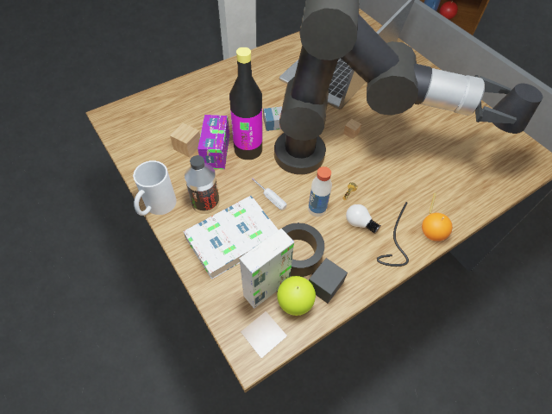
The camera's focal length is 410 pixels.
how far apart the bottle at 320,192 and the mug at 156,194
They're about 36.4 cm apart.

Between the box at 266,267 and the surface at 356,179, which is nearer the lens?
The closer one is the box at 266,267.

Does the gap between the lens and the bottle at 320,192 exceed 120 cm?
No.

Okay, the surface at 133,231 versus the mug at 156,194: which one's closer to the camera?
It looks like the mug at 156,194 is nearer.

Which is nearer to us in this shot, the surface at 65,104 or the surface at 331,95?
The surface at 331,95 is nearer the lens.

Which is nearer to the camera, would you say: the surface at 341,385 or the surface at 1,260?
The surface at 341,385, by the look of it.

How far into the scene is the surface at 365,216, counting from the camera?
Estimated at 93.2 cm.

